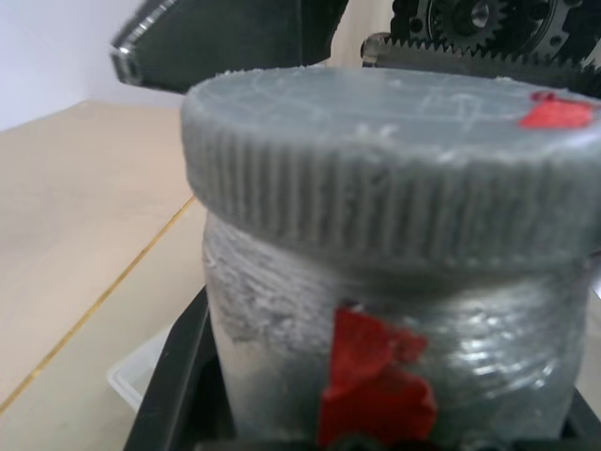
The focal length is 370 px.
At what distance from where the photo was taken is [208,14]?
0.071 m

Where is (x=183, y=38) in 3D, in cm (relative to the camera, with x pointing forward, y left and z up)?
(6.8, 2.1, 3.5)

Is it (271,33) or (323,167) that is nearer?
(323,167)

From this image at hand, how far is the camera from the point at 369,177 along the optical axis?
0.048 meters

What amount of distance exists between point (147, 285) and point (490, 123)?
11.21 inches

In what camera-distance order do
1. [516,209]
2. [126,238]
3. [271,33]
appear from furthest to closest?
[126,238] → [271,33] → [516,209]

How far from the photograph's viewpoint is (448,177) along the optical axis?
4.7 cm

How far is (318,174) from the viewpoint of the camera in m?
0.050

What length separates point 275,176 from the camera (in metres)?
0.052

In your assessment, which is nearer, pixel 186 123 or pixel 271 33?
pixel 186 123

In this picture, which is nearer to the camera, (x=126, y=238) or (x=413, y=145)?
(x=413, y=145)

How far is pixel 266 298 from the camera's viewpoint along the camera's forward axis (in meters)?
0.062

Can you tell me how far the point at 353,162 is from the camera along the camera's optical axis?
4.8 centimetres

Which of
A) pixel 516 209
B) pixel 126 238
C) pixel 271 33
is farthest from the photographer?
pixel 126 238

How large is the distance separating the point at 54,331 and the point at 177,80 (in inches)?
9.76

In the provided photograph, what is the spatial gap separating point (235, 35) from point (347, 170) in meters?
0.047

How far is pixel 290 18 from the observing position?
89mm

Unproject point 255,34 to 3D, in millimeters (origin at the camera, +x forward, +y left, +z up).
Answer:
(81, 10, 42)

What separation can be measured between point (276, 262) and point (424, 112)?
0.035 m

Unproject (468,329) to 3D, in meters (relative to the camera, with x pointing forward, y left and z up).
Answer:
(0.055, -0.025, -0.015)

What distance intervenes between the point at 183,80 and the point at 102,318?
0.790ft

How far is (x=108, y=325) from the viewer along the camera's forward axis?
0.837 feet
